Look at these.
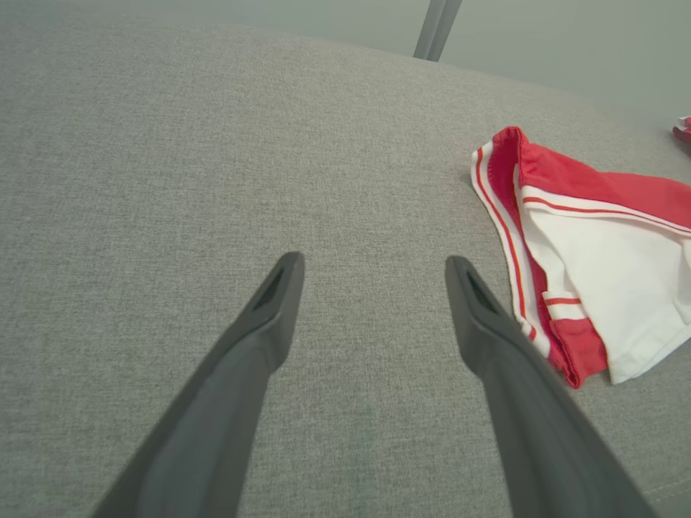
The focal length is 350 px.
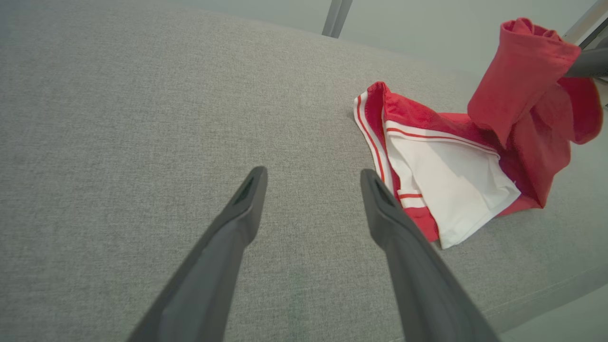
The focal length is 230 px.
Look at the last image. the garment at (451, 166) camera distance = 9.6 in
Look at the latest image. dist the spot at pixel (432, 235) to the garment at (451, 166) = 3.4 in
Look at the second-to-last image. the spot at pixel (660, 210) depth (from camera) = 10.4 in
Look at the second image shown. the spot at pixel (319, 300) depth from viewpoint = 6.3 in
